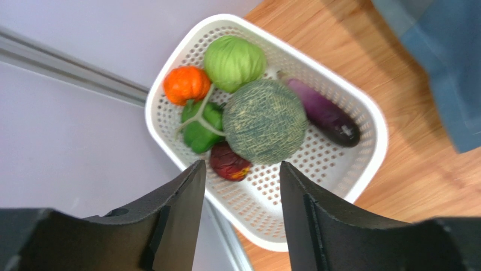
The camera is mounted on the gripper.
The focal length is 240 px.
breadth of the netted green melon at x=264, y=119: 12.1 centimeters
